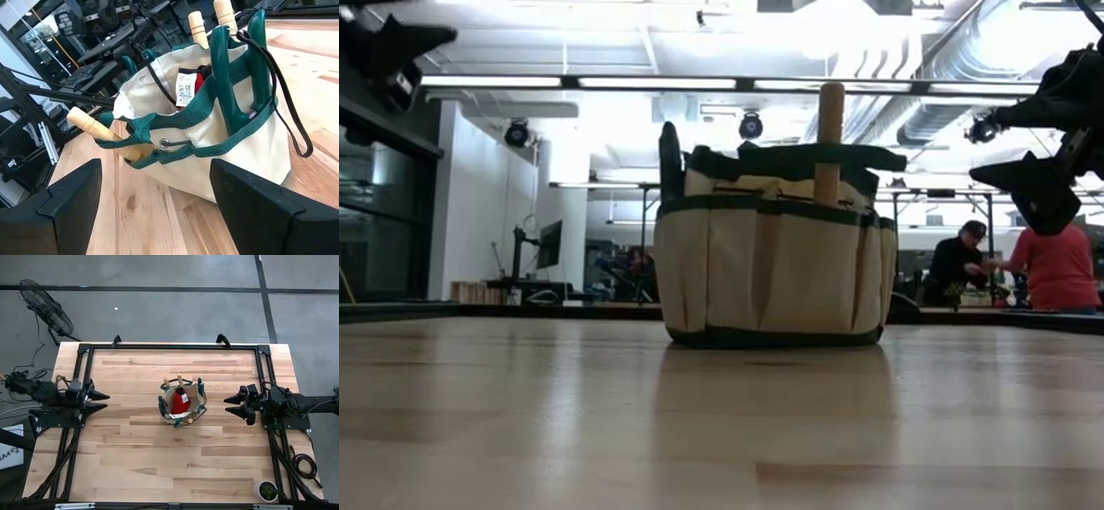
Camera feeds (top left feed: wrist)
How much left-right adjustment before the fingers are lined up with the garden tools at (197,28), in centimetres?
Roughly 6.4cm to the right.
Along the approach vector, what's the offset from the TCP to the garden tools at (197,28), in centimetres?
22.1cm.
